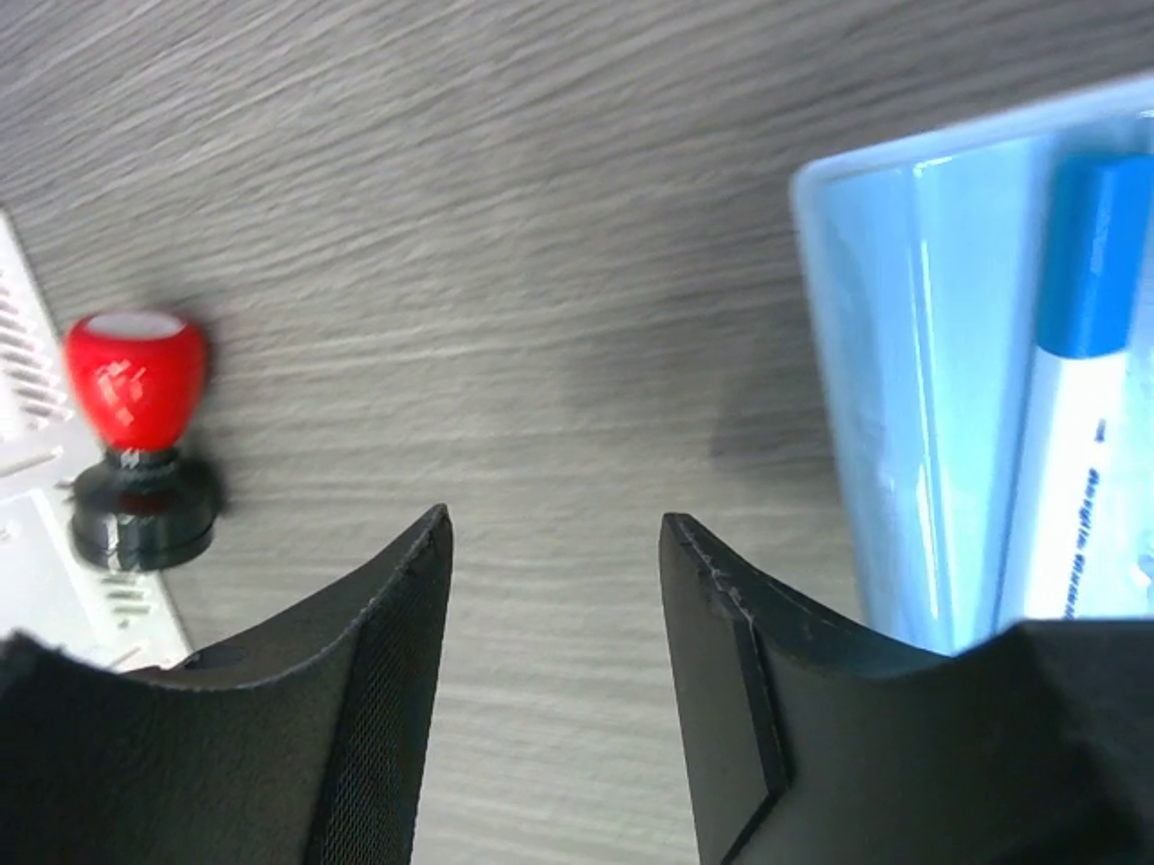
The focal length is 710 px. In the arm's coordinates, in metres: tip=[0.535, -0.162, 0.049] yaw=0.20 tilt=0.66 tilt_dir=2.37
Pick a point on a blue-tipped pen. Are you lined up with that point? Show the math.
Blue-tipped pen: at (1079, 397)
Going straight down, the gripper lands at: (613, 471)
Gap right in the image ≈ 0.090 m
Gap up in the image ≈ 0.034 m
Image right, in the arm's axes = (cos(yaw), sin(yaw)) = (cos(0.20), sin(0.20)) = (0.980, 0.199)
Image up, in the arm's axes = (-sin(yaw), cos(yaw)) = (-0.199, 0.980)
Move = gap right × image right + gap up × image up = 0.090 × (0.980, 0.199) + 0.034 × (-0.199, 0.980) = (0.081, 0.051) m
Goal = tip + move = (0.535, -0.162) + (0.081, 0.051) = (0.616, -0.111) m
Distance to move = √(0.081² + 0.051²) = 0.096 m
Lined up (within 0.02 m)? 0.096 ≥ 0.02, so no
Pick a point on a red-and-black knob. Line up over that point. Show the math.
Red-and-black knob: at (136, 388)
Going straight down, the gripper lands at: (613, 471)
Gap right in the image ≈ -0.134 m
Gap up in the image ≈ 0.013 m
Image right, in the arm's axes = (cos(yaw), sin(yaw)) = (cos(0.20), sin(0.20)) = (0.980, 0.199)
Image up, in the arm's axes = (-sin(yaw), cos(yaw)) = (-0.199, 0.980)
Move = gap right × image right + gap up × image up = -0.134 × (0.980, 0.199) + 0.013 × (-0.199, 0.980) = (-0.134, -0.014) m
Goal = tip + move = (0.535, -0.162) + (-0.134, -0.014) = (0.401, -0.176) m
Distance to move = √((-0.134)² + (-0.014)²) = 0.135 m
Lined up before the move (within 0.02 m)? 0.135 ≥ 0.02, so no
